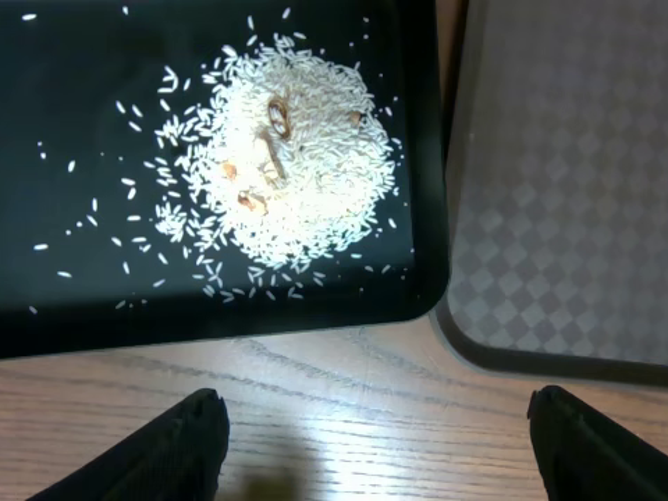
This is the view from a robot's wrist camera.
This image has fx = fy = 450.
Query: Would you say pixel (439, 103) or pixel (614, 315) is farther from the camera?
Result: That would be pixel (614, 315).
Query: Estimate the real-world distance between pixel (439, 103) and pixel (614, 315).
Result: Straight line: 17.2 centimetres.
Query: Say the depth of pixel (643, 270).
Result: About 26.4 centimetres from the camera.
Query: the depth at pixel (593, 155)?
Result: Somewhere near 25.8 centimetres.
Query: is pixel (643, 279) further away than 10 centimetres from cam
Result: yes
Query: Give me the range from the camera to pixel (557, 70).
Result: Approximately 25.4 centimetres.
